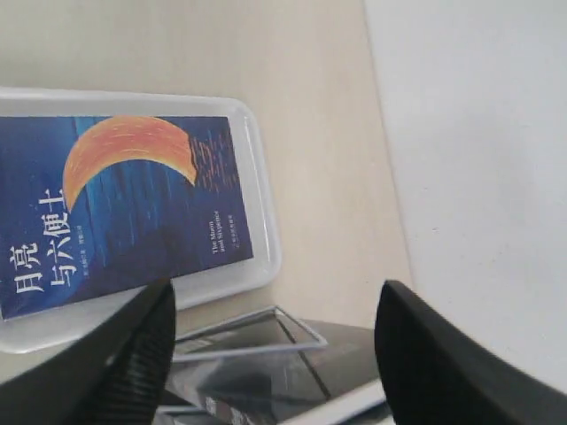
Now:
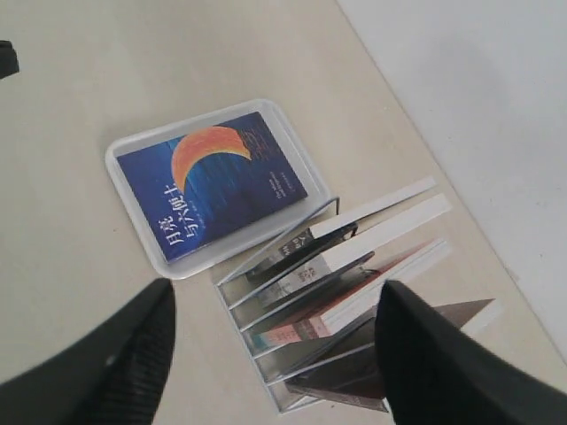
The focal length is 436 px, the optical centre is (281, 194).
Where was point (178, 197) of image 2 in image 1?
[59, 215]
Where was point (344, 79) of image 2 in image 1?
[342, 111]
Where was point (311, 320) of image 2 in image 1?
out of view
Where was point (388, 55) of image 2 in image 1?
[401, 103]
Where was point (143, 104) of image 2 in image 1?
[58, 42]
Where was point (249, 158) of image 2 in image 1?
[192, 181]
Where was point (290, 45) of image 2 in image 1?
[294, 41]
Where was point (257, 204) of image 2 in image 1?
[180, 256]
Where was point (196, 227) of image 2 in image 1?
[72, 270]
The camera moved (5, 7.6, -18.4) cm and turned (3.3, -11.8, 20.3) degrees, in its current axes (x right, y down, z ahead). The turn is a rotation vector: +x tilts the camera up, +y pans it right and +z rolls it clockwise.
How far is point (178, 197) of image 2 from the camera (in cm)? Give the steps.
In image 1: (59, 215)
Lens distortion: small
Corrected for the turn = (59, 215) rotated by (-3.3, 11.8, -20.3) degrees = (183, 293)
Parallax in y = 293 - 197 = 96 px
Pixels from centre = 293 - 194 = 99 px
Depth = (focal length * move down - pixels from centre * move ahead) / parallax = (436 * 7.6 - 99 * (-18.4)) / 96 = (3313.6 - (-1821.6)) / 96 = 5135.2 / 96 = 53.5 cm
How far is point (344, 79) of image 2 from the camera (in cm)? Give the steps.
In image 1: (342, 111)
Lens distortion: small
Corrected for the turn = (342, 111) rotated by (-3.3, 11.8, -20.3) degrees = (404, 101)
Parallax in x = 404 - 344 = 60 px
Pixels from centre = 404 - 281 = 123 px
Depth = (focal length * move right - pixels from centre * move ahead) / parallax = (436 * 5 - 123 * (-18.4)) / 60 = (2180 - (-2263.2)) / 60 = 4443.2 / 60 = 74.1 cm
